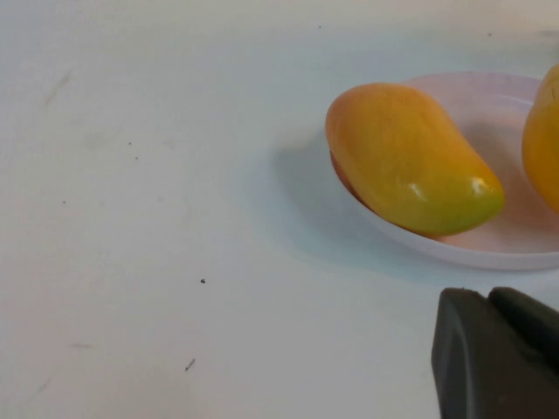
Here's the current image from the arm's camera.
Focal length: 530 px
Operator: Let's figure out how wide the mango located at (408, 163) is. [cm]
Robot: 6.3
